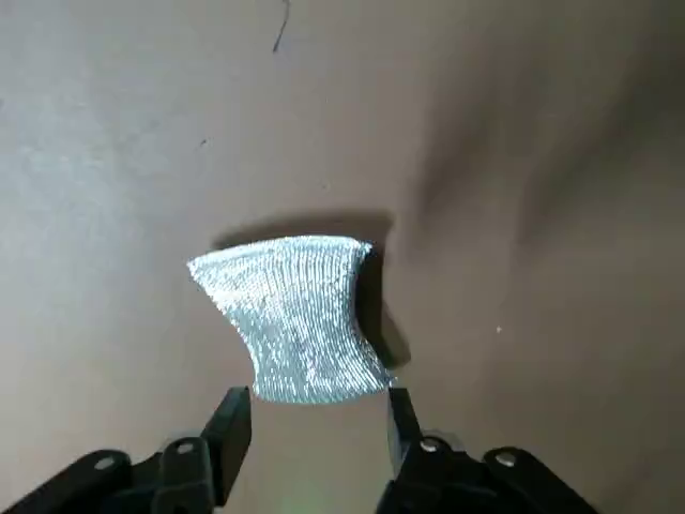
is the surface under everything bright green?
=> No, the surface is a plain brownish grey.
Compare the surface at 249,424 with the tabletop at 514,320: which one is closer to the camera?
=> surface at 249,424
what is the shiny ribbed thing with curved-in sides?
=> It looks like a silvery scrubbing sponge or a piece of metallic cloth.
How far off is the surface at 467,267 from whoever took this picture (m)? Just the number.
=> 0.227
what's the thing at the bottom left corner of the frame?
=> It's a black gripper finger with screws in it.
